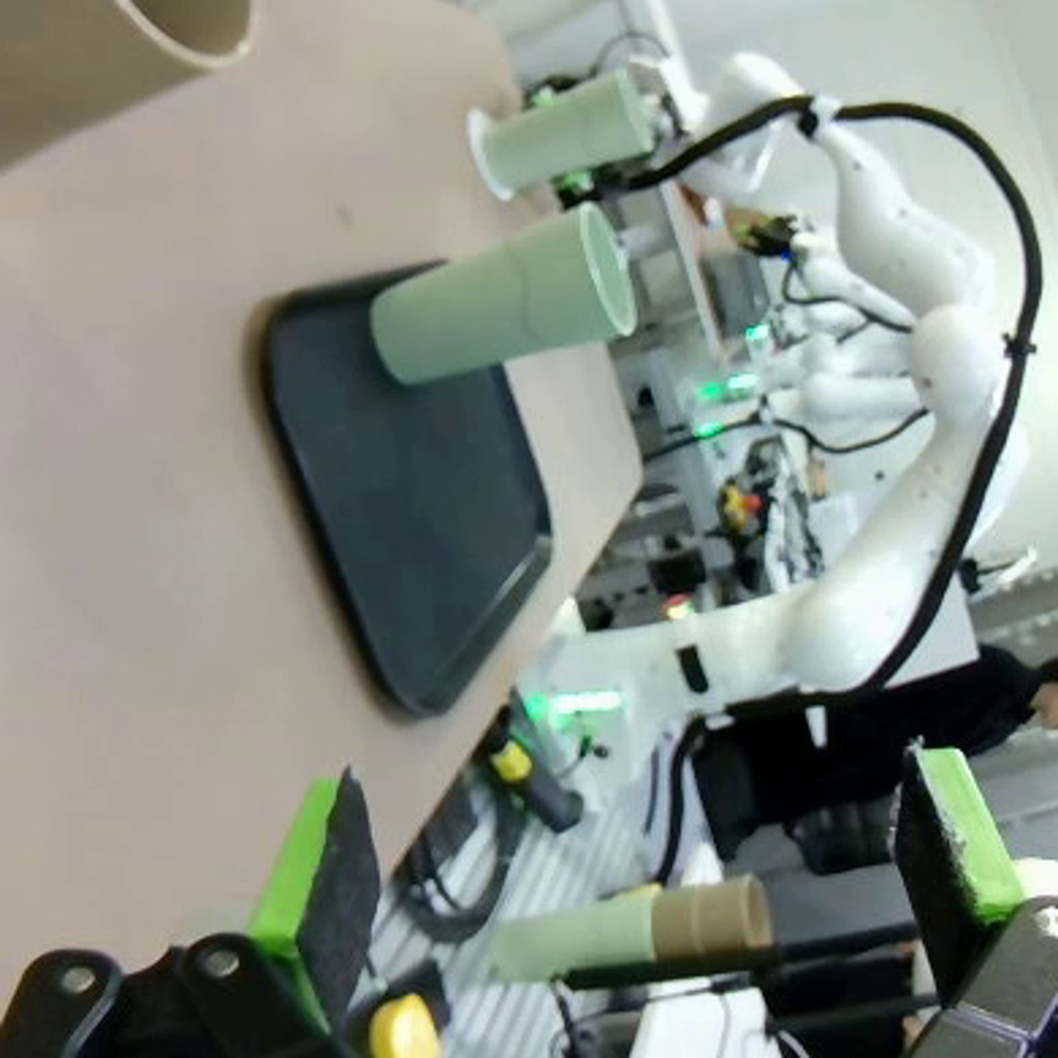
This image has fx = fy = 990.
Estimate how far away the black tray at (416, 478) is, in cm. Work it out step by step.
Real size ≈ 26.4 cm
Opposite edges: (344, 282), (486, 654)
Apparent size = √((486 − 344)² + (654 − 282)²) = 398 px
Distance from the camera = focal length × real size / apparent size = 990 × 26.4 / 398 = 65.7 cm
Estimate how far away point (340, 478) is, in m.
0.559
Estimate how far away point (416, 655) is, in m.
0.585
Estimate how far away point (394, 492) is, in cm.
61.9
